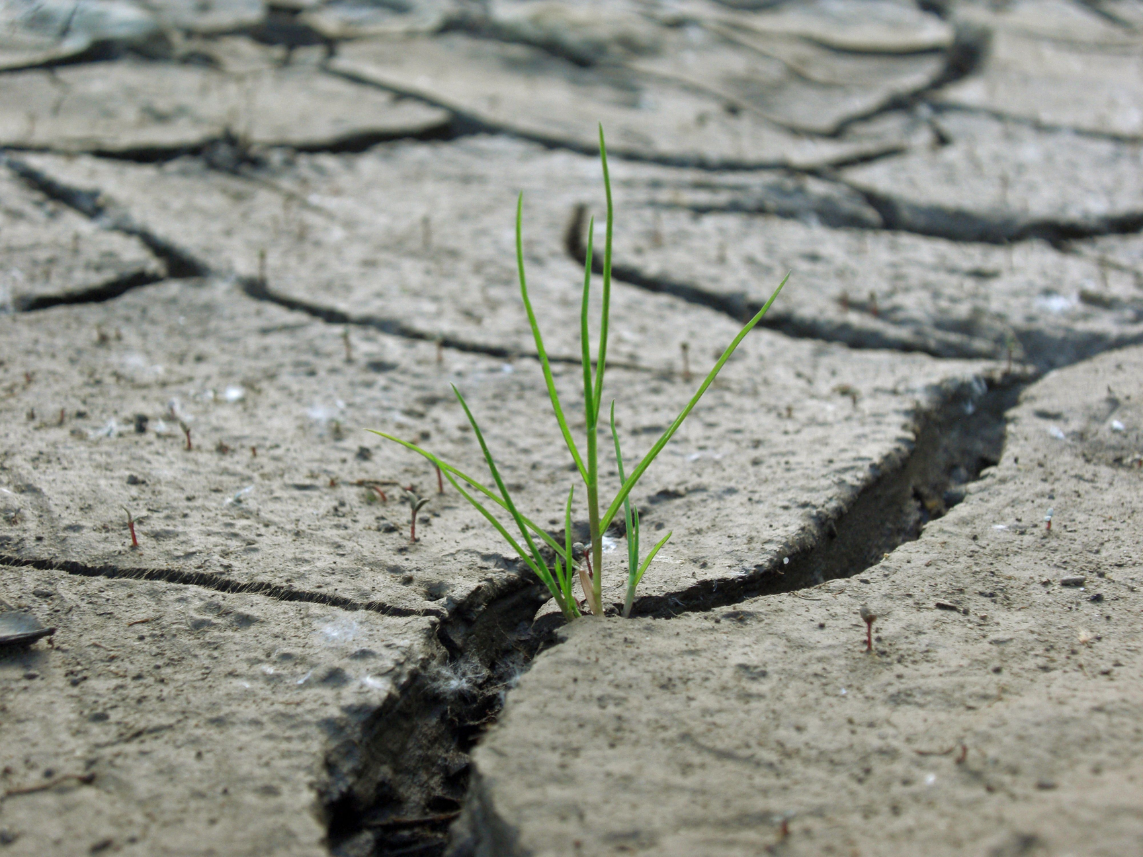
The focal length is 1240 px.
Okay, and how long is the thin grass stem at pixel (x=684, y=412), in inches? Probably 2.4 inches.
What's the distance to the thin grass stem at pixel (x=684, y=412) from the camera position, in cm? The thin grass stem at pixel (x=684, y=412) sits about 23.1 centimetres away.
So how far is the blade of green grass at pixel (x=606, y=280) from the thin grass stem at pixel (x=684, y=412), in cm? It's about 2.9 centimetres.
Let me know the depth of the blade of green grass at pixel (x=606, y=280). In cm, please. Estimated at 22.2 centimetres.
